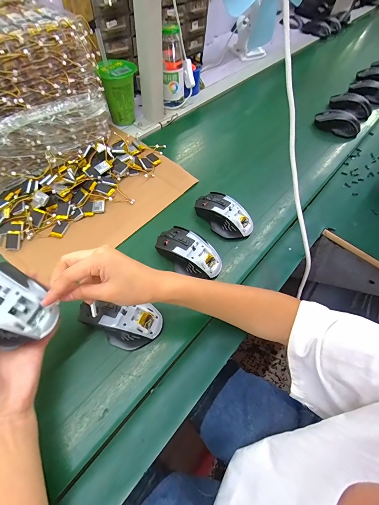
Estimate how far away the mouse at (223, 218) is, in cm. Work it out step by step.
Endpoints: (204, 195), (247, 237)
True size ≈ 11.1 cm
Apparent size = √((247 − 204)² + (237 − 195)²) = 60 px
Focal length ≈ 260 px
Distance = focal length × true size ÷ apparent size = 260 × 11.1 ÷ 60 = 48.1 cm
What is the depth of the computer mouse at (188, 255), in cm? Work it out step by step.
Endpoints: (166, 231), (214, 279)
True size ≈ 11.3 cm
Apparent size = √((214 − 166)² + (279 − 231)²) = 68 px
Distance = focal length × true size ÷ apparent size = 260 × 11.3 ÷ 68 = 43.2 cm
